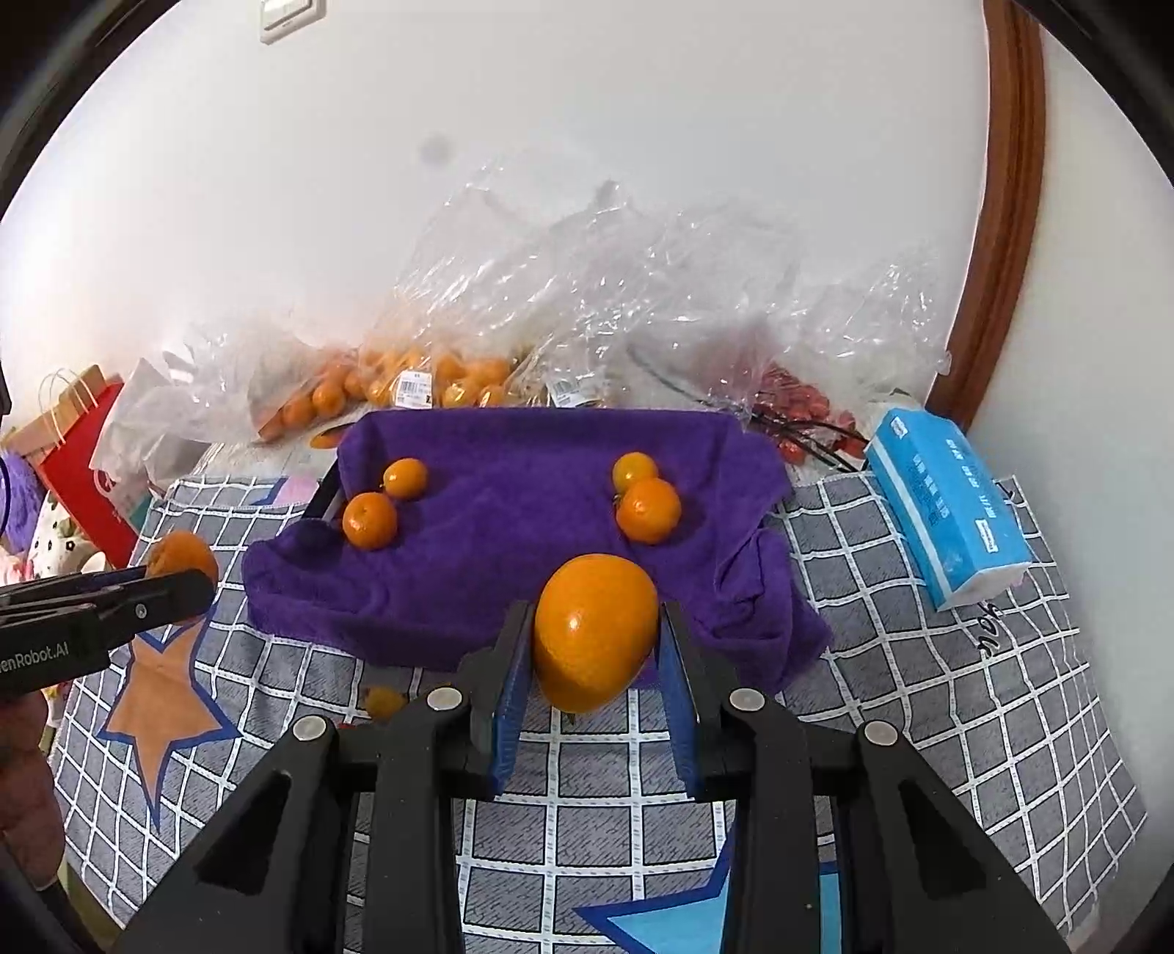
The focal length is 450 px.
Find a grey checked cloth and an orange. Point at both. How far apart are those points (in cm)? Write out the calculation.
Grey checked cloth: pixel (593, 820), depth ~ 18.3 cm
Orange: pixel (596, 610), depth ~ 9.9 cm
Offset across the image ~ 13.4 cm
Depth offset = 18.3 - 9.9 = 8.4 cm
Distance = sqrt(offset across the image**2 + depth offset**2) = sqrt(13.4**2 + 8.4**2) = 15.8 cm
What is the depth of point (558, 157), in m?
0.34
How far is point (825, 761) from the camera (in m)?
0.06
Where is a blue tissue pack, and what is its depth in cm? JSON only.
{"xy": [968, 544], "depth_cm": 21.9}
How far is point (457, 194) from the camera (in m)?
0.29
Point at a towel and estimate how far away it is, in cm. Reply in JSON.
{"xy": [519, 494], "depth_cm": 33.9}
